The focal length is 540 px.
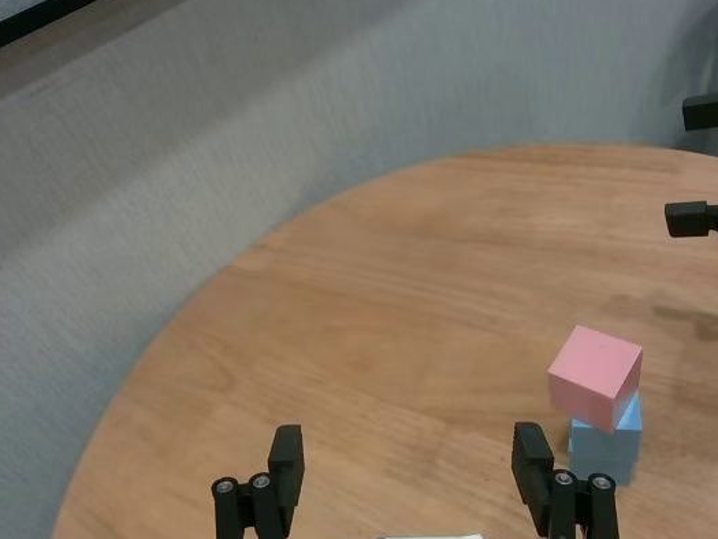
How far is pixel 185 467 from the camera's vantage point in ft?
1.192

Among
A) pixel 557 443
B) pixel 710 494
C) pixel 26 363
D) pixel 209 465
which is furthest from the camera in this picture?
pixel 26 363

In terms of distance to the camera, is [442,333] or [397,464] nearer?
[397,464]

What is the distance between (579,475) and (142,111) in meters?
0.393

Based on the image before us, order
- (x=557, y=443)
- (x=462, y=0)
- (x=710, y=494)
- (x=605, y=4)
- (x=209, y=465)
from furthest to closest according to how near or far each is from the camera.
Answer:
(x=605, y=4) > (x=462, y=0) > (x=209, y=465) > (x=557, y=443) > (x=710, y=494)

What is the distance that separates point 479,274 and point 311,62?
0.256 meters

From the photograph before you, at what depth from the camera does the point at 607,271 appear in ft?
1.238

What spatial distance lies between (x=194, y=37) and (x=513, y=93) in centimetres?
45.6

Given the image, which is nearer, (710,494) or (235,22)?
(710,494)

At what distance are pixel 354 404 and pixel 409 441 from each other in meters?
0.049

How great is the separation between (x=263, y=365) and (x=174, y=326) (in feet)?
0.373

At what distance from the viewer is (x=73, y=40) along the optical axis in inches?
14.77

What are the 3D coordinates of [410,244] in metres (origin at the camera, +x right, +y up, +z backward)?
(0.045, 0.021, -0.462)

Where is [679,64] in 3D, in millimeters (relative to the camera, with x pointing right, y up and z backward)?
(642, 409, -1066)

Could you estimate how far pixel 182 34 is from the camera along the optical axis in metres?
0.422

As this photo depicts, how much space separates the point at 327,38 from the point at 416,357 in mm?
315

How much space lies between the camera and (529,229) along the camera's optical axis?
0.431 m

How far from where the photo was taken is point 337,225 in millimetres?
513

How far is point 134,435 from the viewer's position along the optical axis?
1.305 feet

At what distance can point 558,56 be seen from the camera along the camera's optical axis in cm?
77.2

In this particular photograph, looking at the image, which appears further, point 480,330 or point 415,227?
point 415,227

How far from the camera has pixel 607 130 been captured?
0.959 m

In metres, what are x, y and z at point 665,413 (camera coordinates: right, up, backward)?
(0.173, -0.081, -0.292)
